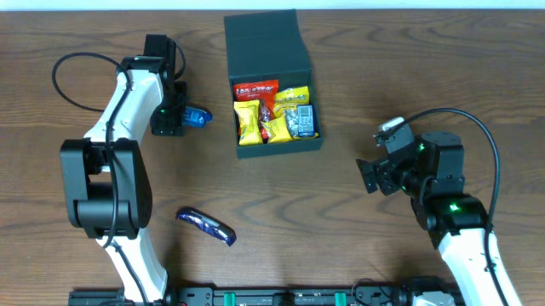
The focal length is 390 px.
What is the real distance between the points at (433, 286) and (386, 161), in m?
0.235
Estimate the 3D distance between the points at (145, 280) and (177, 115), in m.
0.348
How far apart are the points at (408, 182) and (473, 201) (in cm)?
11.9
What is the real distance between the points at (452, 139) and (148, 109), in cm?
47.1
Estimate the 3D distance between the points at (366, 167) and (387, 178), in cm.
4.2
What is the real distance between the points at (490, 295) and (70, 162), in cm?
54.0
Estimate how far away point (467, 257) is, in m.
0.505
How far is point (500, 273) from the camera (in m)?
0.488
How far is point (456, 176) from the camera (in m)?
0.583
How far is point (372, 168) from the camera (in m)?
0.718
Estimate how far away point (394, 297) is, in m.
0.728
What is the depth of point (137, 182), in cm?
50.1
